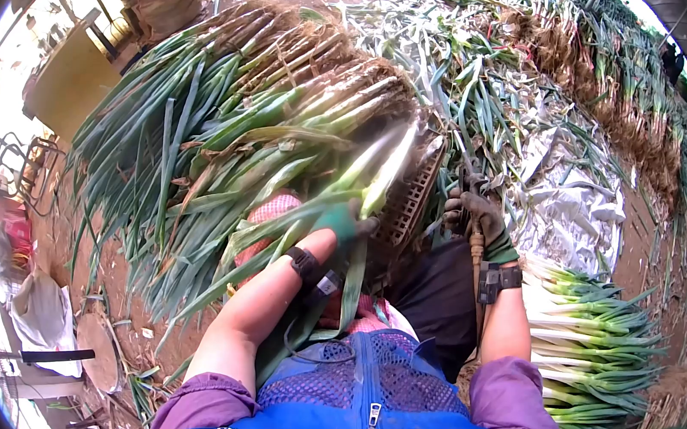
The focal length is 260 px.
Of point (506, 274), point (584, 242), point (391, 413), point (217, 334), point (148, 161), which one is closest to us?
point (391, 413)

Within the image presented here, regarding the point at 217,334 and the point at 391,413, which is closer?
the point at 391,413

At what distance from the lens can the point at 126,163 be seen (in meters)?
0.54

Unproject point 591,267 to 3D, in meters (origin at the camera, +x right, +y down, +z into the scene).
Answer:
(1.194, 0.259, 0.819)

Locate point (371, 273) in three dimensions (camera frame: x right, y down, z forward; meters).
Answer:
(0.089, 0.189, 0.829)

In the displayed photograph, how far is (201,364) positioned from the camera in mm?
234

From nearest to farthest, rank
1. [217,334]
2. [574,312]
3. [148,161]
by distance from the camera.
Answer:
[217,334] → [148,161] → [574,312]

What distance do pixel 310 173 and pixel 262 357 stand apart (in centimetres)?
41.0

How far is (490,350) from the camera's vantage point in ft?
1.10

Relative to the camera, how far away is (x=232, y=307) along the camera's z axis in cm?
32.2

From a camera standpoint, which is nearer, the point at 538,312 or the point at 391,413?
the point at 391,413

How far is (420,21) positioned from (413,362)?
1.48m

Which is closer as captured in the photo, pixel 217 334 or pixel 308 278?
pixel 217 334

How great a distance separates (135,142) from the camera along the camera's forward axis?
0.53m

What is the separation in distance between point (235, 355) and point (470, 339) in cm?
41.7

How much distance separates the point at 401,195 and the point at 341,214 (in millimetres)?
287

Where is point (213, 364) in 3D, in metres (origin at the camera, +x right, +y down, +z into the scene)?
(-0.146, 0.167, 0.233)

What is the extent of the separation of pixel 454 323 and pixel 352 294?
7.87 inches

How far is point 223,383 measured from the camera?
196 mm

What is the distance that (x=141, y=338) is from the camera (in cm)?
81.0

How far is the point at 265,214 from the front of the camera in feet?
1.57

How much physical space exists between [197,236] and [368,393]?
1.557ft

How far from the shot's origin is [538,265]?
2.674 ft
